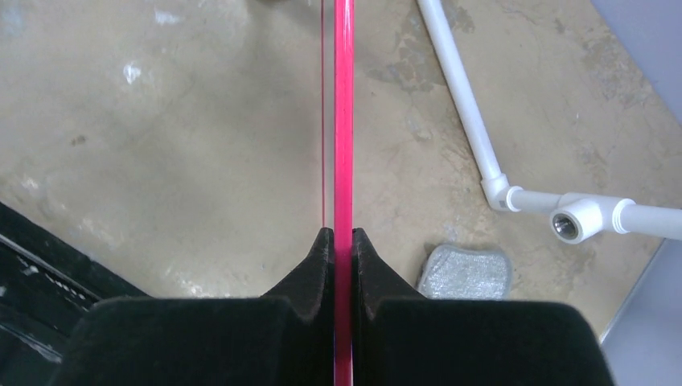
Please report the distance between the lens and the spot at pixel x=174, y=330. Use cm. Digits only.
3.1
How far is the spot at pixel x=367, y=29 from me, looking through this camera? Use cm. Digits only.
43.4
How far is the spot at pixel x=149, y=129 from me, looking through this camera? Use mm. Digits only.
374
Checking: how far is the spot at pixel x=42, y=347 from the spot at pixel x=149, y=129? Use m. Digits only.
0.250
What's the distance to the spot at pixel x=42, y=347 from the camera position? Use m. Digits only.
0.356
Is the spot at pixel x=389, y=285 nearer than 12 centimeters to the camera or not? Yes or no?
yes
